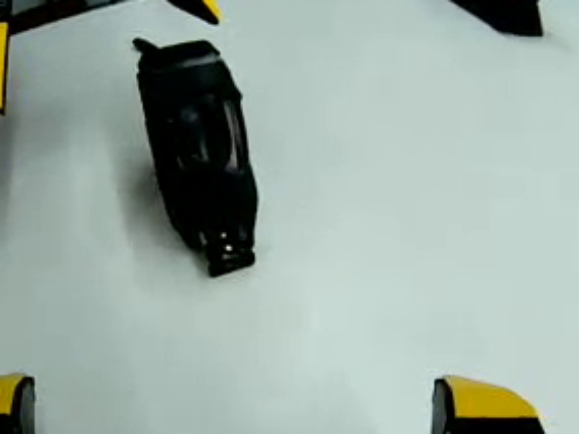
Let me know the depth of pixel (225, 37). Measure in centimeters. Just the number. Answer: 39.8
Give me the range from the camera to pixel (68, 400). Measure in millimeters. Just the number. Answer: 157
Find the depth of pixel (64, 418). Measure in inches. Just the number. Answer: 5.9
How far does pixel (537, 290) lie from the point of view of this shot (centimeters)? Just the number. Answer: 19.8
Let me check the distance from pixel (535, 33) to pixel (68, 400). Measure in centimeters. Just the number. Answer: 54.9
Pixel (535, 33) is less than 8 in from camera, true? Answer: no
